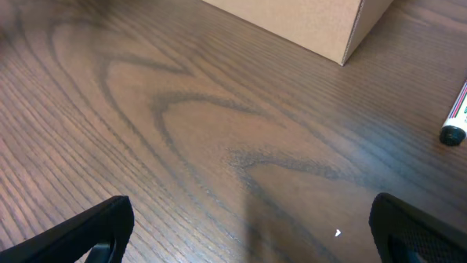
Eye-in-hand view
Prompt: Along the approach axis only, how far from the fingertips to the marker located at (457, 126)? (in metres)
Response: 0.092 m.

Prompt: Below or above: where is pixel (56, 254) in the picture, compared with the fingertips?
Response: Below.

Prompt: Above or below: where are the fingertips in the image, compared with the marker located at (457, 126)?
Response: Below.

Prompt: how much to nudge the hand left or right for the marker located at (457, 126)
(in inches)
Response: Right: 5.9 in.

